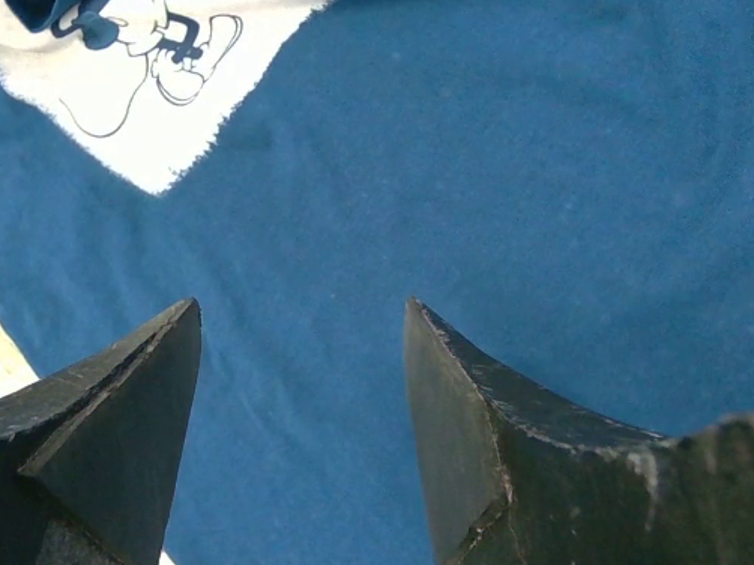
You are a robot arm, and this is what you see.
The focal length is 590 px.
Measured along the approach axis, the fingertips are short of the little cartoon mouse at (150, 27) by 16.2 cm.
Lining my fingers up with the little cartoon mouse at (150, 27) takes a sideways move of 7.2 cm to the left.
